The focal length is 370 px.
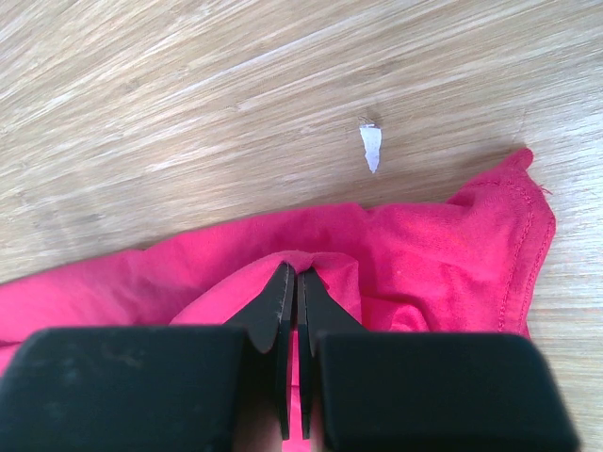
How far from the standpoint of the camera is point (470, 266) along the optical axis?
0.534 feet

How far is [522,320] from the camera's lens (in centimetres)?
16.9

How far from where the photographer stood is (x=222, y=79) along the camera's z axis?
19.7cm

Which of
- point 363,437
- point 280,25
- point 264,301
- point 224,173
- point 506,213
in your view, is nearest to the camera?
point 363,437

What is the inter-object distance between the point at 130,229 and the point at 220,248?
85 millimetres

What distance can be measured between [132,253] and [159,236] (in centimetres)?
3.3

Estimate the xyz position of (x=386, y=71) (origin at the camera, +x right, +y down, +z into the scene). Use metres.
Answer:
(0.037, -0.069, 0.163)

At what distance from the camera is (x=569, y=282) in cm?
16.6

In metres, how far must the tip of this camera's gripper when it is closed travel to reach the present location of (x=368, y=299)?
0.059

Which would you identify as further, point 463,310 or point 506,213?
point 463,310

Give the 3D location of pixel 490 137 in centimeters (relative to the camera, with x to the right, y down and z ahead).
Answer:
(8.0, -3.8, 15.7)

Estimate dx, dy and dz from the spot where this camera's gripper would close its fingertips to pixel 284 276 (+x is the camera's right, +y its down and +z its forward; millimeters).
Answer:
(-3, -1, -26)

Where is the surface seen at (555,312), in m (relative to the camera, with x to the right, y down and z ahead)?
(0.120, 0.041, 0.173)

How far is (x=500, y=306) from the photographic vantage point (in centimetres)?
16.9

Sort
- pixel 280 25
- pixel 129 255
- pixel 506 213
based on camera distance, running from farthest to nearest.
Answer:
pixel 129 255, pixel 280 25, pixel 506 213

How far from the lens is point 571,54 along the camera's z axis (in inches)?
5.35

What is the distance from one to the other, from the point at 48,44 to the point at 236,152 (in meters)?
0.151

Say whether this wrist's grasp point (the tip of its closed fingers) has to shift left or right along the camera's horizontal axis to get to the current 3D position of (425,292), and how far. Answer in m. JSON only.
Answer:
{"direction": "right", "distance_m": 0.062}

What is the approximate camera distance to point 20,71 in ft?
0.848

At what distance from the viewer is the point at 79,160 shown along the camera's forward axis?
0.879 feet

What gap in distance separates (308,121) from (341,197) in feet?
0.139

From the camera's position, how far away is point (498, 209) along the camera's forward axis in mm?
151

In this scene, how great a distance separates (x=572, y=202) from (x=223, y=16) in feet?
0.601

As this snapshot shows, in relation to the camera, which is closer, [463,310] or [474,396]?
[474,396]

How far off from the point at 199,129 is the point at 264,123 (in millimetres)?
44

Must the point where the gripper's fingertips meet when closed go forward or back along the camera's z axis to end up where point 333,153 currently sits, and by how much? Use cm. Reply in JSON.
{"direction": "forward", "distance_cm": 3.9}

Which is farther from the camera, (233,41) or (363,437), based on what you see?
(233,41)
